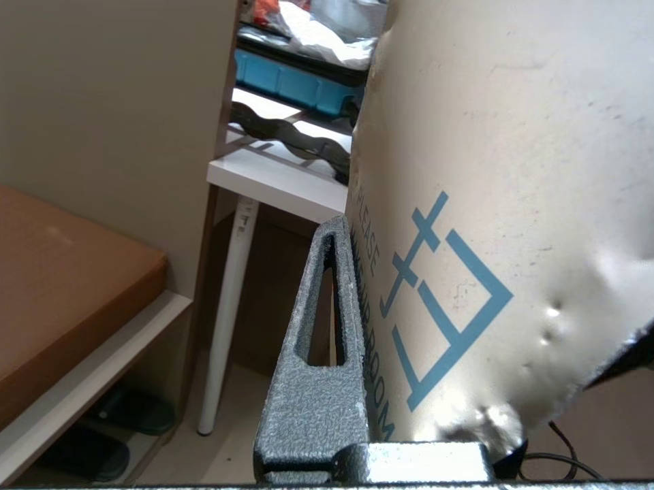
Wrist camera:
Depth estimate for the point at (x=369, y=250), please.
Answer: 10.8 centimeters
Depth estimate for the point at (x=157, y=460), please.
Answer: 96.0 centimeters
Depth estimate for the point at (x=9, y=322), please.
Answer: 57.1 centimeters
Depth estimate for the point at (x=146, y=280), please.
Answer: 76.5 centimeters
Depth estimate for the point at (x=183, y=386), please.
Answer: 98.3 centimeters
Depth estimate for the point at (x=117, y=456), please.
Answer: 86.6 centimeters
